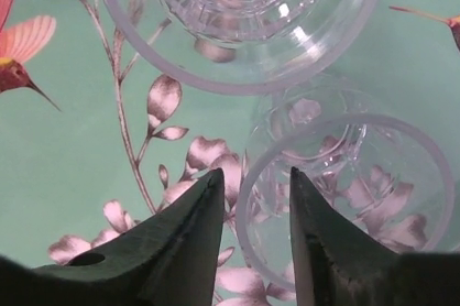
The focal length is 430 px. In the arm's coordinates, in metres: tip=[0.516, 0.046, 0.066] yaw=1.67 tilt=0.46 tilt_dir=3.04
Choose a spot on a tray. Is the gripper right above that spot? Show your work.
Tray: pixel (13, 174)
Going straight down, the gripper lands at: (249, 127)
Error right in the image ~ -0.104 m
Error up in the image ~ -0.019 m
Image right, in the arm's axes = (cos(yaw), sin(yaw)) = (cos(1.67), sin(1.67)) = (-0.099, 0.995)
Image up, in the arm's axes = (-sin(yaw), cos(yaw)) = (-0.995, -0.099)
Move = error right * image right + error up * image up = -0.104 * (-0.099, 0.995) + (-0.019) * (-0.995, -0.099) = (0.029, -0.102) m
Target = tip + move = (0.516, 0.046) + (0.029, -0.102) = (0.545, -0.056) m
Distance to move = sqrt(0.029**2 + (-0.102)**2) = 0.106 m
Lined up (within 0.02 m)? 0.106 >= 0.02, so no
